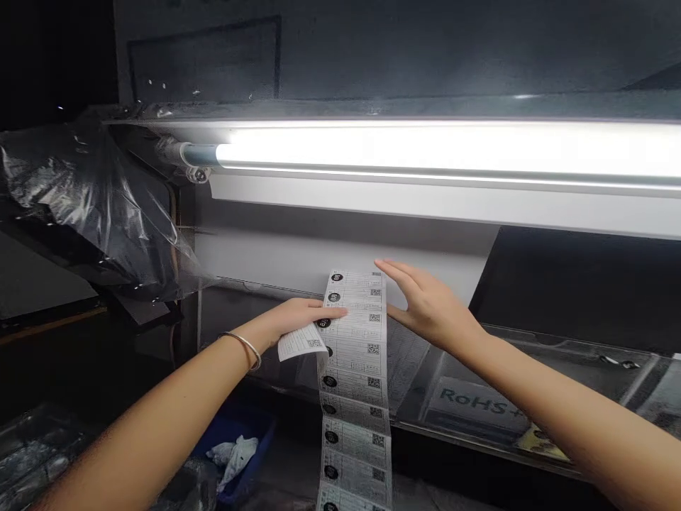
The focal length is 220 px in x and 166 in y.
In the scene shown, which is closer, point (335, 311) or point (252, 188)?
point (252, 188)

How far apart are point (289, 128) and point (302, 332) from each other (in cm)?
27.6

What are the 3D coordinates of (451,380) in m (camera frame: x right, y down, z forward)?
(0.195, 0.299, 0.430)

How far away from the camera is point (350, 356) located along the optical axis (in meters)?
0.290

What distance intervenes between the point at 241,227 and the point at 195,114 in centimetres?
26.5

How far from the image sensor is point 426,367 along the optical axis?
1.399ft

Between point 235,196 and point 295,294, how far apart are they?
263 millimetres

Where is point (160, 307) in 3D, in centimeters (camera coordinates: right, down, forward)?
(-33.2, 12.7, 37.2)

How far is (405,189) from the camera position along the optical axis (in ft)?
0.917

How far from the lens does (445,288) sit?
0.298 metres

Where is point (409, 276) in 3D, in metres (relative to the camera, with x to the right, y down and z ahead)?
(0.083, 0.035, 0.291)

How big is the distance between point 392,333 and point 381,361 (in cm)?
15.7

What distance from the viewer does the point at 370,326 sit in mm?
304

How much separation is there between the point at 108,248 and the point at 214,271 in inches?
9.17

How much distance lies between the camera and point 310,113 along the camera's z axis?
0.175 meters

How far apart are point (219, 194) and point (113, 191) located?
10.9 cm

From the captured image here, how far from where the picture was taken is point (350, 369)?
29.0cm

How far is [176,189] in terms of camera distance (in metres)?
0.376

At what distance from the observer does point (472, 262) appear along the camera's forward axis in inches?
15.96
